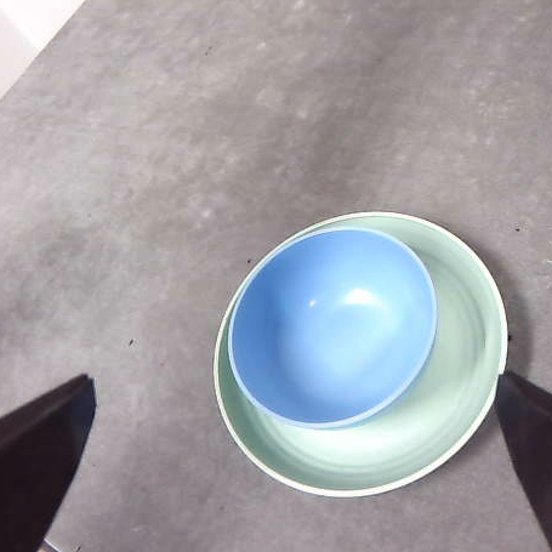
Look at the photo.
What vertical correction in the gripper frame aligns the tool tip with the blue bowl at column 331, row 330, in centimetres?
12.0 down
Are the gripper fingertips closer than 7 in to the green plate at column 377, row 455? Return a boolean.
False
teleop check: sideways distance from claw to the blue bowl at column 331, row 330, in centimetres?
2.6 right
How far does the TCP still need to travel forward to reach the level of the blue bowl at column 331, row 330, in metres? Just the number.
0.247
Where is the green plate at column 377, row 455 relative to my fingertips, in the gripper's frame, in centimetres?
5.1 right; 16.6 down; 17.1 forward
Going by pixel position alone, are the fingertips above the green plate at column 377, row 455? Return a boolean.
True
